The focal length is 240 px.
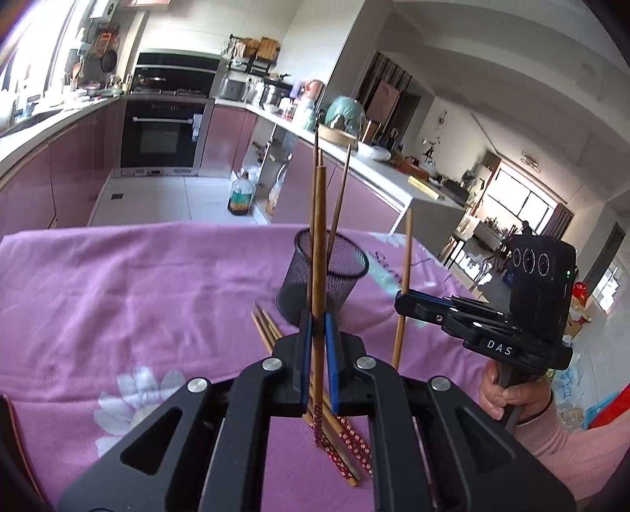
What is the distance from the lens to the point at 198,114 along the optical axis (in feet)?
5.442

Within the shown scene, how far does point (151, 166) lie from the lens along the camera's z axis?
170.2cm

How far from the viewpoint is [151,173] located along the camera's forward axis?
5.718ft

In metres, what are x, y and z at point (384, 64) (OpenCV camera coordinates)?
(1.008, -2.835, 2.683)

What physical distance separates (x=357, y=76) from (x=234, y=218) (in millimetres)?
1481

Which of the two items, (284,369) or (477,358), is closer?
(284,369)

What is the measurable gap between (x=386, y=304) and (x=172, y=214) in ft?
5.336

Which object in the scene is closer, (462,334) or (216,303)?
(462,334)

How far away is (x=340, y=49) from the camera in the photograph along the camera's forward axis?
130.3 cm

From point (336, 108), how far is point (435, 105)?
3.457 metres

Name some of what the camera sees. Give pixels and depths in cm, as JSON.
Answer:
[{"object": "cloth", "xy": [289, 453], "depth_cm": 15.4}]

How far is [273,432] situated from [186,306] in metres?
0.161

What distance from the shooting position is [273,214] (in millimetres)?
1568

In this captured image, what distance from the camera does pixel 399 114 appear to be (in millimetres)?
3474

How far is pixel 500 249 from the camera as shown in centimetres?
348.9

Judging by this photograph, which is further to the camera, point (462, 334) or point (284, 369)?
point (462, 334)

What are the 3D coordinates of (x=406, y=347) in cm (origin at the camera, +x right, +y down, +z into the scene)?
(12.5, 12.9, 30.5)

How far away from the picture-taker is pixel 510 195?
456.2 centimetres
